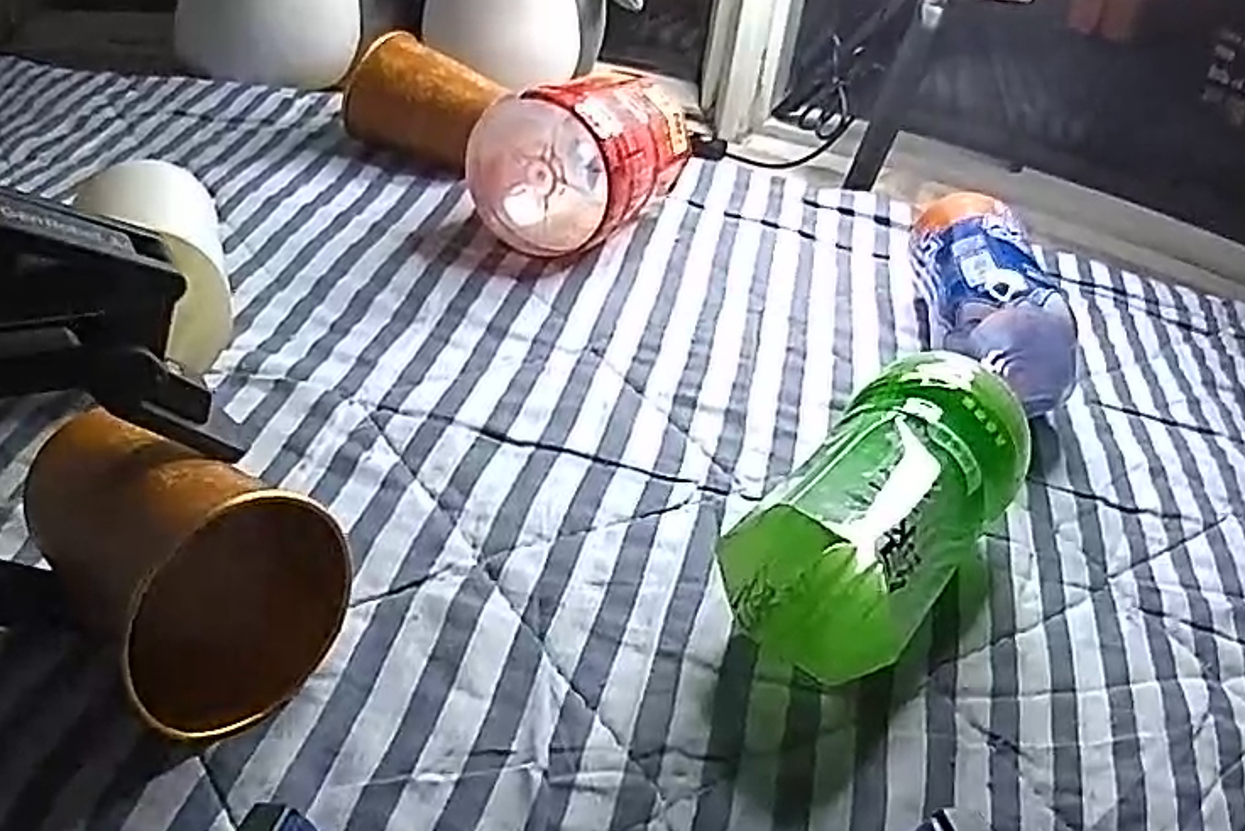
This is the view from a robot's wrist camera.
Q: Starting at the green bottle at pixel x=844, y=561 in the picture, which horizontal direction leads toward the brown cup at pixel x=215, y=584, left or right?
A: left
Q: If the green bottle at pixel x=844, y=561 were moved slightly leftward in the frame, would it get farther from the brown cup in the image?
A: no
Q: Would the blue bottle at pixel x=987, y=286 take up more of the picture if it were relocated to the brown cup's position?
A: yes
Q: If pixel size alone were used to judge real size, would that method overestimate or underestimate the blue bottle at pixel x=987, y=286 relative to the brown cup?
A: underestimate
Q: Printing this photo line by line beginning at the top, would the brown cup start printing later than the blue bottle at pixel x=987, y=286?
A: yes
